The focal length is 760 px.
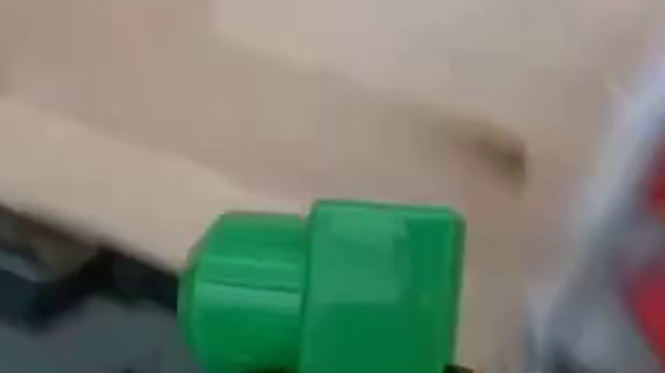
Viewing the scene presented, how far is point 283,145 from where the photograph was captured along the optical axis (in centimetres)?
29.1

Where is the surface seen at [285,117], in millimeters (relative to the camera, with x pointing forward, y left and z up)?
(289, 18, 25)

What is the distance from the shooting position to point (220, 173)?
0.974ft

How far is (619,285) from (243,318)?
0.215 meters

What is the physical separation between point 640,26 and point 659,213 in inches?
2.51

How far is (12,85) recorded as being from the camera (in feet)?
1.007

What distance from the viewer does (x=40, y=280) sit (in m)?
0.277

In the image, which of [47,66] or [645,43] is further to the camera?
[47,66]

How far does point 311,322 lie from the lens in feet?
0.294

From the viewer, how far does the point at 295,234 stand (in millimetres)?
98

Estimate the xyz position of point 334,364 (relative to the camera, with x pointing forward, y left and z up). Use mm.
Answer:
(90, 0, -22)

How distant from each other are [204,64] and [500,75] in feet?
0.360

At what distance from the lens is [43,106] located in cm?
30.6

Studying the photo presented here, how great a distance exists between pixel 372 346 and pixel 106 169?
23.8 cm

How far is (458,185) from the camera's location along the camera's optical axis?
281 millimetres

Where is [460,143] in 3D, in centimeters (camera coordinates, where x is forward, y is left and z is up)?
(27.9, -4.6, 1.5)

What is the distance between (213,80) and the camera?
0.958 feet

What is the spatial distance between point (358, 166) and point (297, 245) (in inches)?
7.56

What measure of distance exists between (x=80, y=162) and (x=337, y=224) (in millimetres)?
240
